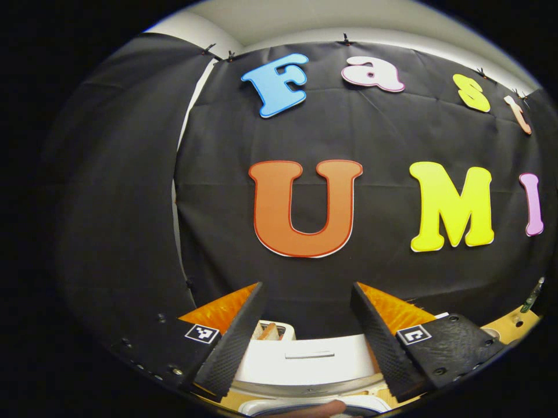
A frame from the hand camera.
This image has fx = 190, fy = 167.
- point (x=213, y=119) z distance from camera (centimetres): 55
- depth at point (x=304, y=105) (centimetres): 48
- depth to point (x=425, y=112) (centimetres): 37
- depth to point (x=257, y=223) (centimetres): 50
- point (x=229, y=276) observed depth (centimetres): 51
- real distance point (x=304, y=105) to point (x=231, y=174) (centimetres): 32
